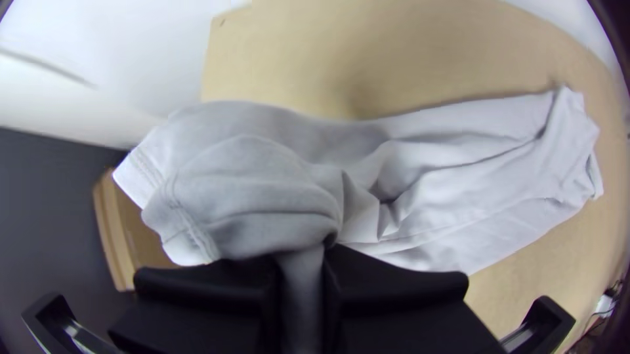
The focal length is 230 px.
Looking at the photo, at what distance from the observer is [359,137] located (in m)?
0.208

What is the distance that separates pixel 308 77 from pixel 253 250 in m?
0.226

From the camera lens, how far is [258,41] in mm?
267

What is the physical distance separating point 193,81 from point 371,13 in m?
0.456

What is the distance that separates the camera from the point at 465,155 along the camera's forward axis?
187mm

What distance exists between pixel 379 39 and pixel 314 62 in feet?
0.295

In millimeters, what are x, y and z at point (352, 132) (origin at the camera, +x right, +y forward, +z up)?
(49, 206, 44)

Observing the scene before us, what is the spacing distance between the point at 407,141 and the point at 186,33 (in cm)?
41.5

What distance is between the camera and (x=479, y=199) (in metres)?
0.184

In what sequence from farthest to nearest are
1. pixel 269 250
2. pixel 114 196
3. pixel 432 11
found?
pixel 114 196, pixel 432 11, pixel 269 250

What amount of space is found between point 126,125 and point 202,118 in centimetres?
84.5

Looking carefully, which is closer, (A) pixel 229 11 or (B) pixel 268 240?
(B) pixel 268 240

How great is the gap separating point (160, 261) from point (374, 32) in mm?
996

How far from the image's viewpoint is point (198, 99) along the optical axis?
23.76 inches

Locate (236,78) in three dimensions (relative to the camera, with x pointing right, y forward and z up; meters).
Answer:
(-0.084, 0.270, 0.132)

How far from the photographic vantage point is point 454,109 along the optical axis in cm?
19.4

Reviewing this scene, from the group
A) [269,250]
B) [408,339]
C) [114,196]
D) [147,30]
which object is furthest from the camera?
[114,196]

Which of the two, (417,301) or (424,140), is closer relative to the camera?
(417,301)

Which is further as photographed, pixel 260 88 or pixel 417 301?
pixel 260 88

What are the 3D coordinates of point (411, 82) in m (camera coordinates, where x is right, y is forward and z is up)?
(0.126, 0.219, 0.110)

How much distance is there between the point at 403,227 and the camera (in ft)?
0.661

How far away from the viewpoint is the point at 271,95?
0.840 feet

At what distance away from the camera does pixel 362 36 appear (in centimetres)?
23.5
